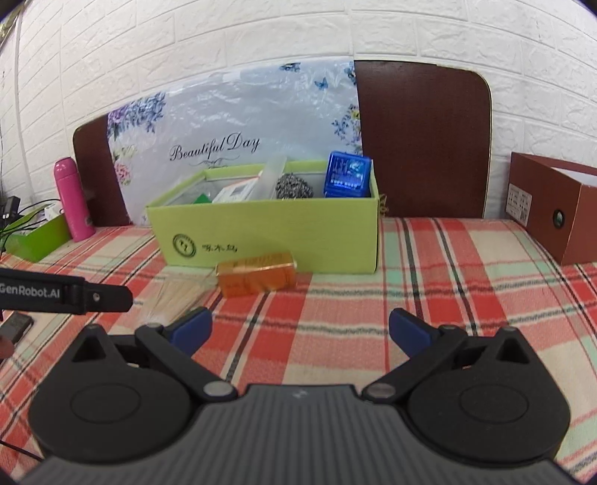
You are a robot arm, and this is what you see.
How do the gold box @ (258,278) and the spot at (242,197) compare, which is closer to the camera?
Answer:
The gold box @ (258,278).
what is distance of the spot at (317,49) to the camera
(Unit: cm)
Answer:
34.3 centimeters.
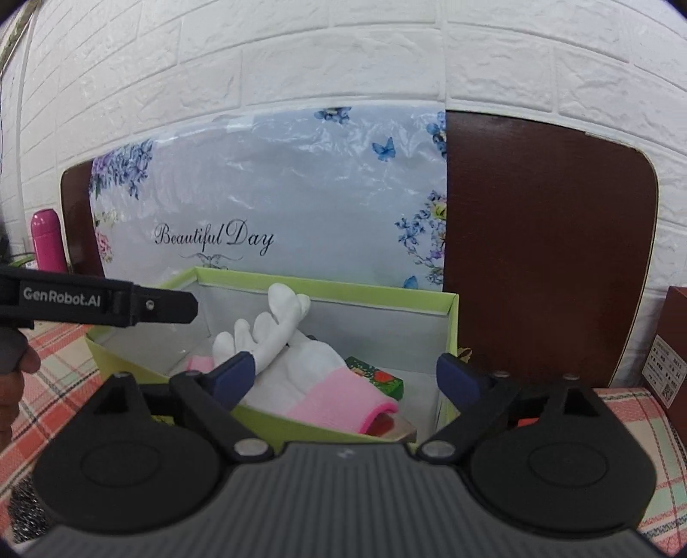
what is distance of the spot at (345,272) to the camera
(Unit: cm)
Answer:
28.2 centimeters.
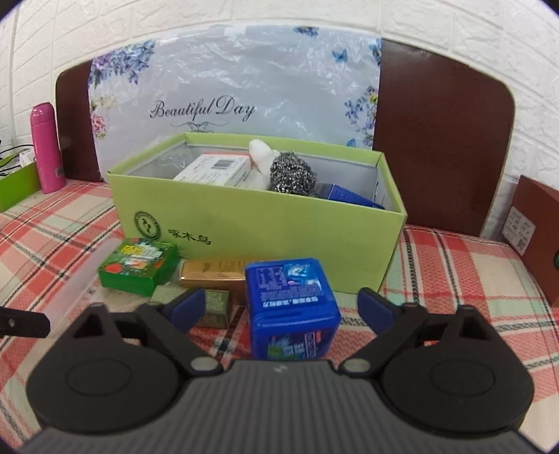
what is distance of the blue cube container @ (292,307) to the camera
(Unit: cm)
Answer:
14.4 centimeters.
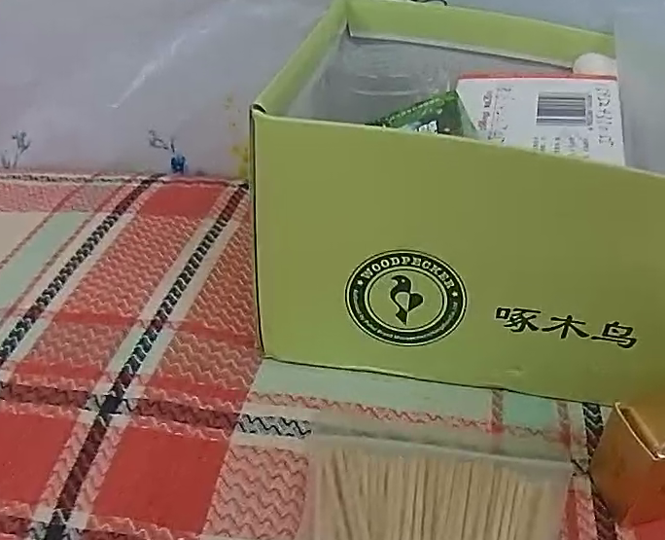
what is distance of the green box @ (622,279) to the camera
(Unit: cm)
Answer:
19.8 centimeters.
